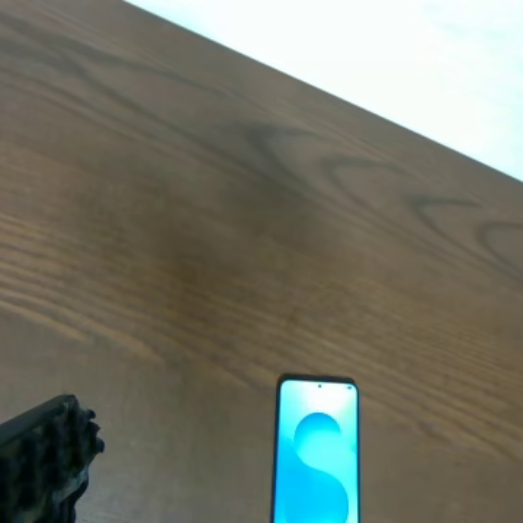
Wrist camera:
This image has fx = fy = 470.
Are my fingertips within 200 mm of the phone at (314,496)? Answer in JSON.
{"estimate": false}

